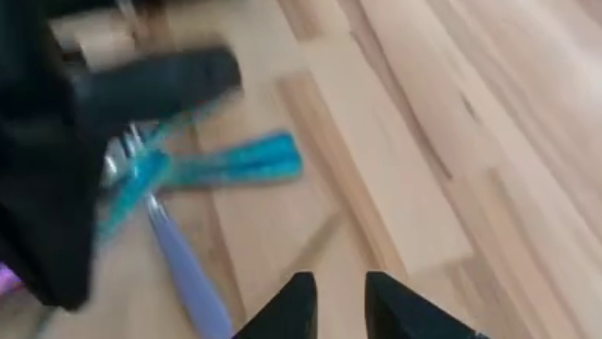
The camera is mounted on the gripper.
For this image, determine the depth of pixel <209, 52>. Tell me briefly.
15.9 cm.
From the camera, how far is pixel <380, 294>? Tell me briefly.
It's 9.1 cm away.
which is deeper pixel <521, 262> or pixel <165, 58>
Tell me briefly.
Pixel <521, 262> is further.
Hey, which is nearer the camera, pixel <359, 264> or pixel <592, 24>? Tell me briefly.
Pixel <359, 264> is closer.
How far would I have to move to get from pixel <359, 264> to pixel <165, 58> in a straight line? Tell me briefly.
They're about 17.3 cm apart.
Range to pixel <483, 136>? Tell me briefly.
Somewhere near 32.5 cm.
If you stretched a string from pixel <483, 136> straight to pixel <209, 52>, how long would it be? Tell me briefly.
I get 22.4 cm.
